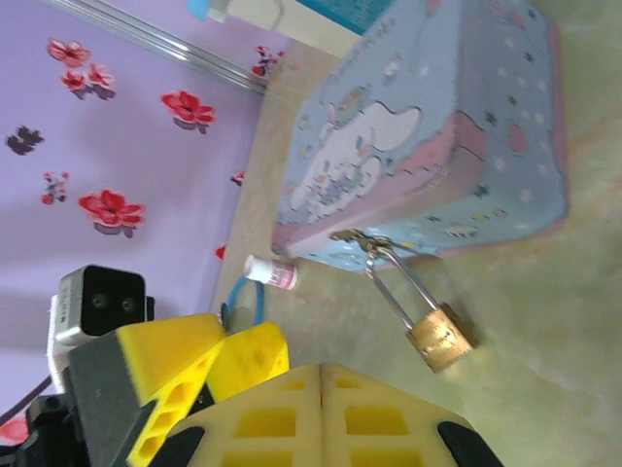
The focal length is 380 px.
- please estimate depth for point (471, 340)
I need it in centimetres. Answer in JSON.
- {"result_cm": 18.8}
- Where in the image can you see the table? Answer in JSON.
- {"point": [564, 321]}
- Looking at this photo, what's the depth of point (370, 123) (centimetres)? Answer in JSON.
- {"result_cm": 19.6}
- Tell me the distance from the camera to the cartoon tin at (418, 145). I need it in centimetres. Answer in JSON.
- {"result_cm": 15.5}
